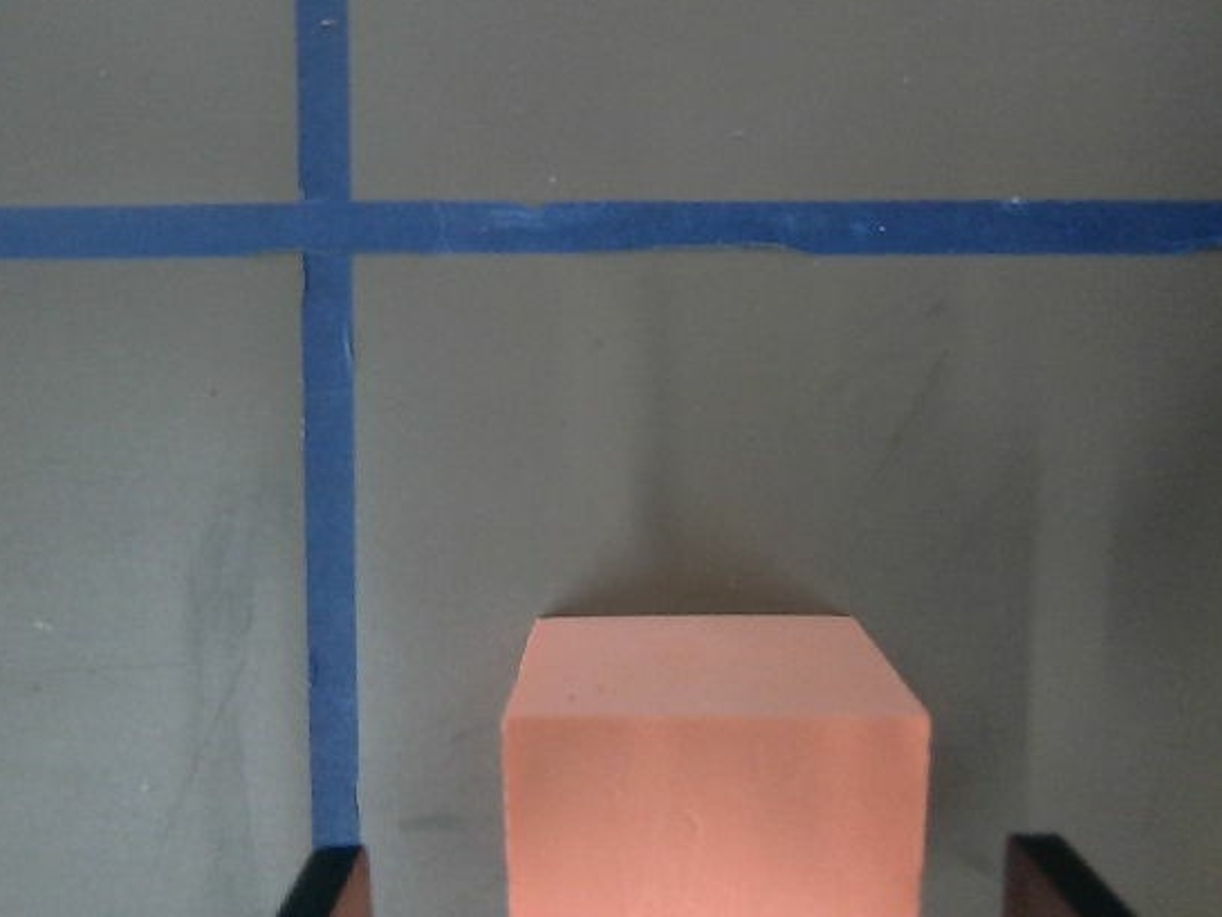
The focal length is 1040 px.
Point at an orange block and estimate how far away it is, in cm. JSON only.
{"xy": [716, 776], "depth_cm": 15.0}
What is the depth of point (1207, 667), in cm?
19.9
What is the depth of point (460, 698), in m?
0.21
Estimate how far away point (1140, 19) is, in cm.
18.7
